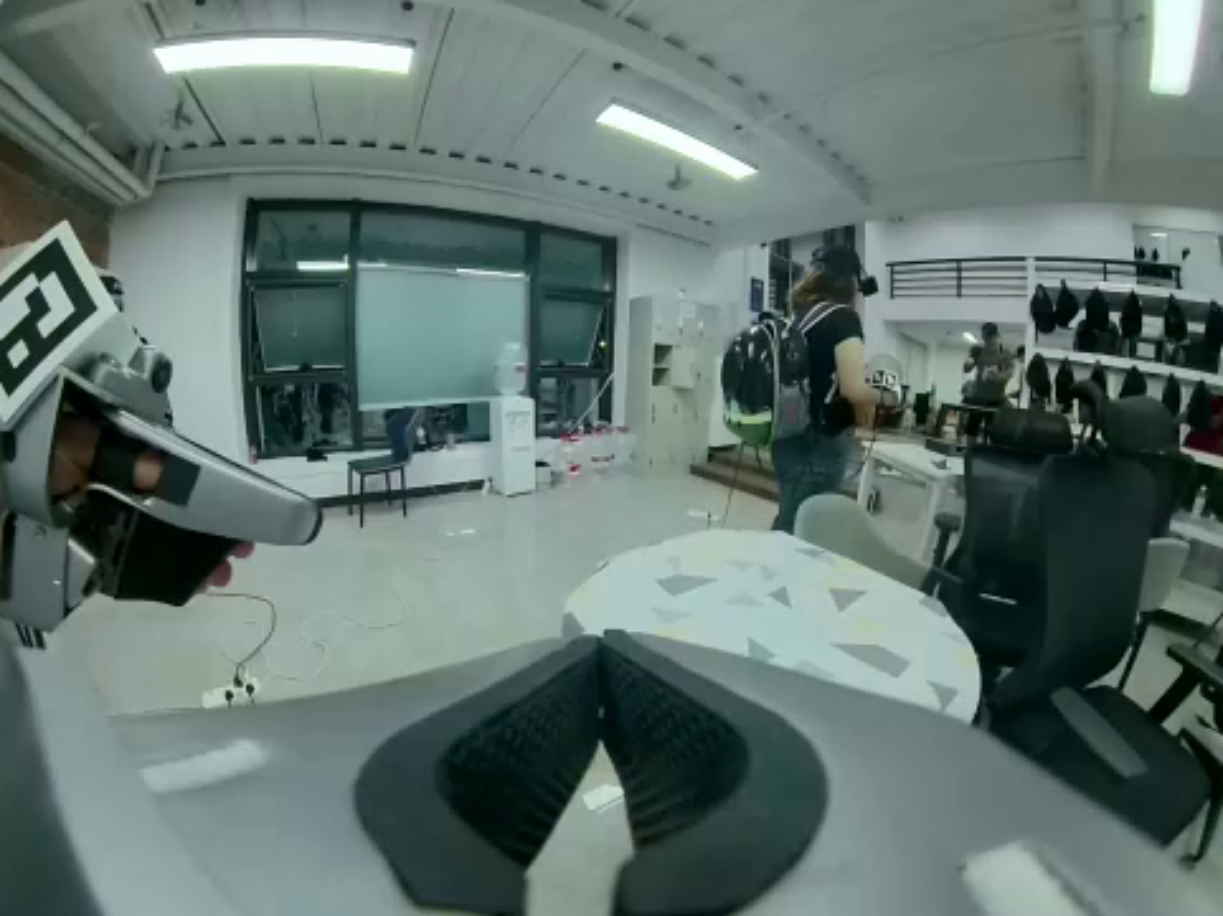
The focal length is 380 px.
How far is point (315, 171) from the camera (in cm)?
216.6
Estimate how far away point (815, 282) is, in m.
1.226
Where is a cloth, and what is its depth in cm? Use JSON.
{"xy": [813, 465], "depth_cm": 121.1}
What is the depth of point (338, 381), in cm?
295.6
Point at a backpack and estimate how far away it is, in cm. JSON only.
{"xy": [767, 361], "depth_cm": 117.6}
